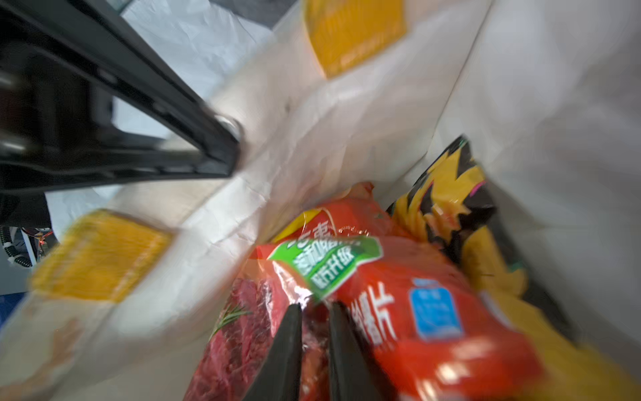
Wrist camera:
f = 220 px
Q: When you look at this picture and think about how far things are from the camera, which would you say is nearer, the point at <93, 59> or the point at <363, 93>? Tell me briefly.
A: The point at <93, 59> sits closer.
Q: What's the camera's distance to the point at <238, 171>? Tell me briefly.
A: 4.1 inches.
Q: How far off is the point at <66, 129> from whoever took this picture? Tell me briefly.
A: Close to 3.4 inches.
